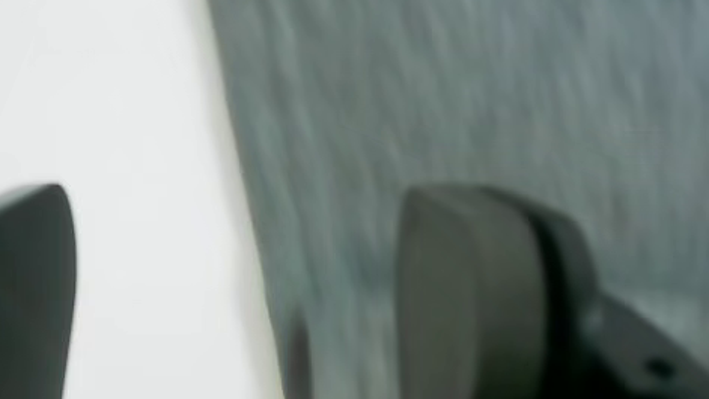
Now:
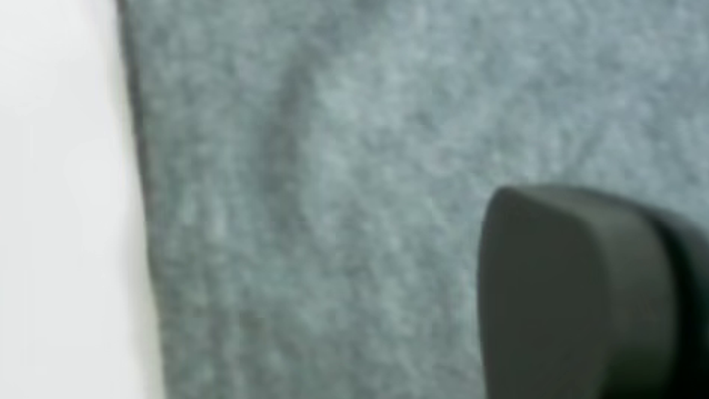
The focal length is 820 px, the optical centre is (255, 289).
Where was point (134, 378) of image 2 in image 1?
[183, 58]
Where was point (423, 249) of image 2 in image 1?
out of view
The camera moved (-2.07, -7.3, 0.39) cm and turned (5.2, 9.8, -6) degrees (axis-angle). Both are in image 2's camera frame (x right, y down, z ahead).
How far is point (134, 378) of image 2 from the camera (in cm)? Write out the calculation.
Match in image 1: (183, 58)
Lens distortion: small
With the camera's turn undone = (183, 58) rotated by (-5.2, -9.8, 6) degrees = (63, 118)
Shift in y = 118 − 378 = -260 px
Pixels from centre = 118 − 289 = -171 px
Depth = (focal length × move down − pixels from centre × move ahead) ÷ shift = (820 × (-7.3) − (-171) × 0.39) ÷ (-260) = (-5986 − (-66.69)) ÷ (-260) = -5919.31 ÷ (-260) = 22.8 cm
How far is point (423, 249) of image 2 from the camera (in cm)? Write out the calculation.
Match in image 1: out of view, so can't triangulate
Estimated depth ≈ 22.0 cm
